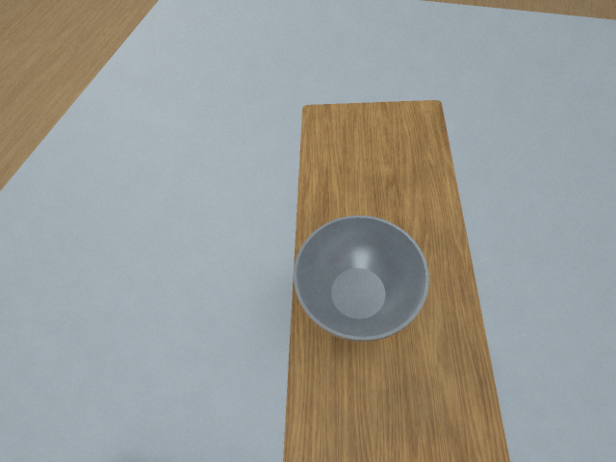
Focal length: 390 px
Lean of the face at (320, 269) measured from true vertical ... 43°
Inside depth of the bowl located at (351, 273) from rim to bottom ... 0.06m
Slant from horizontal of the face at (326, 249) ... 57°
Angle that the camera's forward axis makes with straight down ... 30°
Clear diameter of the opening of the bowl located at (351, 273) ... 0.13m
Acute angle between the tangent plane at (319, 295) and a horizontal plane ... 45°
